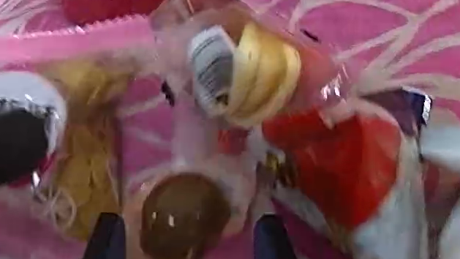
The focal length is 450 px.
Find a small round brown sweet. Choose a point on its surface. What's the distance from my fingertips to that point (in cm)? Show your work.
Where the fingertips would meet: at (190, 236), depth ≈ 12.9 cm
Small round brown sweet: at (183, 210), depth ≈ 13.1 cm
Ahead = object depth − fingertip depth = 13.1 − 12.9 = 0.2 cm
Right of the fingertips ≈ -0.2 cm
Down from the fingertips ≈ -0.8 cm
Straight-line distance = √(ahead² + right² + down²) = √(0.2² + (-0.2)² + (-0.8)²) = 0.8 cm
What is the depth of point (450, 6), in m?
0.153
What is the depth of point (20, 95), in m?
0.130
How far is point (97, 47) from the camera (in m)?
0.136
